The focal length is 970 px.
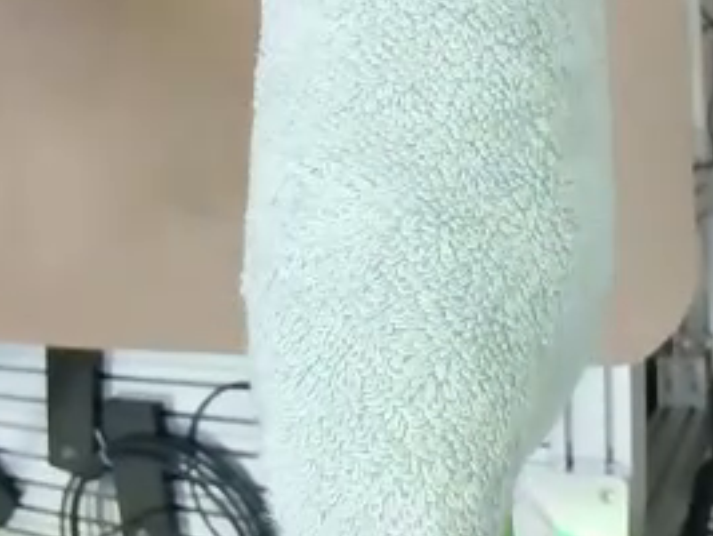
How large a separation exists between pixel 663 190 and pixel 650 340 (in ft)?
0.263

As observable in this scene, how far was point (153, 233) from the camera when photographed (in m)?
0.630

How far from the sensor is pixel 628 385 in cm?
65.3

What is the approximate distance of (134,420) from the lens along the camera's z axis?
846 millimetres

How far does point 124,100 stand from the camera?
625mm

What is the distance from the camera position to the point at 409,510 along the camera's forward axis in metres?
0.106

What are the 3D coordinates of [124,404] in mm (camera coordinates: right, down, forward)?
(-209, 122, 849)

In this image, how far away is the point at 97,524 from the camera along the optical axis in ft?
2.921

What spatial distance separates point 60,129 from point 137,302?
134 mm

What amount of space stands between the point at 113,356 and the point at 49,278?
0.184 m

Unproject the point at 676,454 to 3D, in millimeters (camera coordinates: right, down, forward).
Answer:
(431, 252, 1243)

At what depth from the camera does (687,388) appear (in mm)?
1282

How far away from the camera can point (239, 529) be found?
0.814 m

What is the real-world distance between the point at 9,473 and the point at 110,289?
0.407 meters
